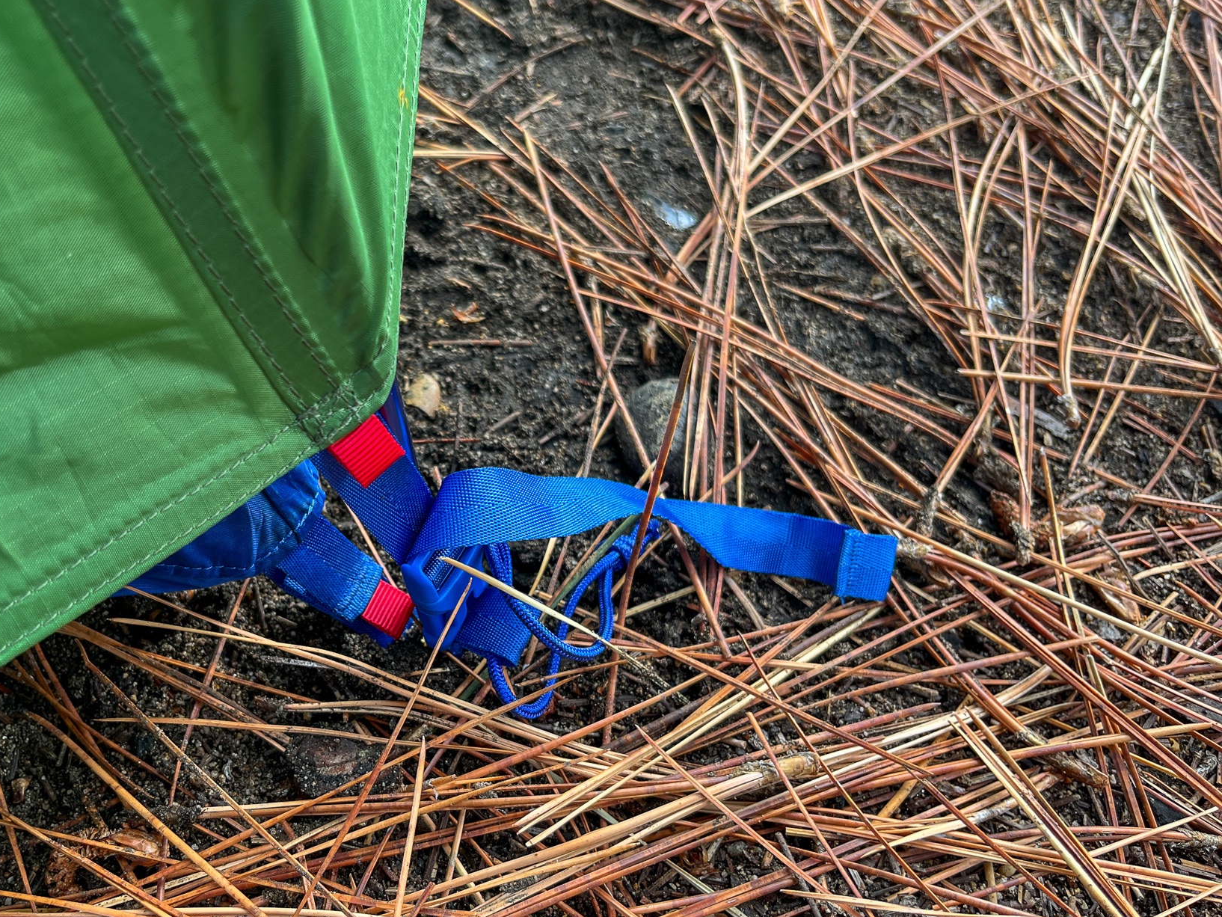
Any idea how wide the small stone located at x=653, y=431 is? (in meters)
0.024 m
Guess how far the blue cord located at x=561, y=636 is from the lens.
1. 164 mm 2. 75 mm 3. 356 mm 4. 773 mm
3
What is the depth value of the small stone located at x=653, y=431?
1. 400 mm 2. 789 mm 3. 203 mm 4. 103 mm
1
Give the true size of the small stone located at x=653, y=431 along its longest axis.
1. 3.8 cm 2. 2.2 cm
1
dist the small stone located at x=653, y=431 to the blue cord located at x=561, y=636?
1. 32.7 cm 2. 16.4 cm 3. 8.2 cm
3
